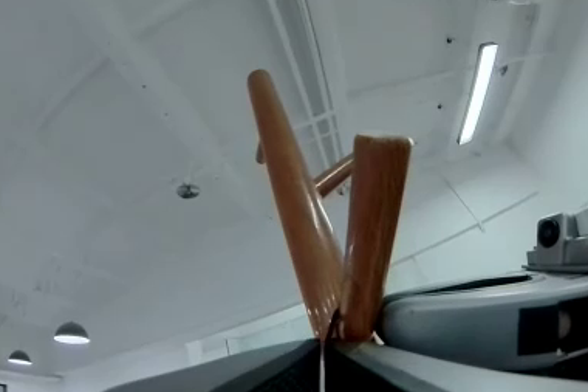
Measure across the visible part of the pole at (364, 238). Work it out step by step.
Physical span ≈ 2.1 cm
Opposite edges: (346, 237), (393, 242)
Span in pixels = √((393 − 346)² + (242 − 237)²) = 47 px
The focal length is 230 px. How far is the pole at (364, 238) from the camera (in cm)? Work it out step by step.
Depth = focal length × physical span / span in pixels = 230 × 2.1 / 47 = 10.3 cm
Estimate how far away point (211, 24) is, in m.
1.351
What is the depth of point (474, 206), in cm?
299.6
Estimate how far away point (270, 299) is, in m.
2.940
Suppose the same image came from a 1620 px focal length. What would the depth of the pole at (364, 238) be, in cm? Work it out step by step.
Depth = focal length × physical span / span in pixels = 1620 × 2.1 / 47 = 72.4 cm
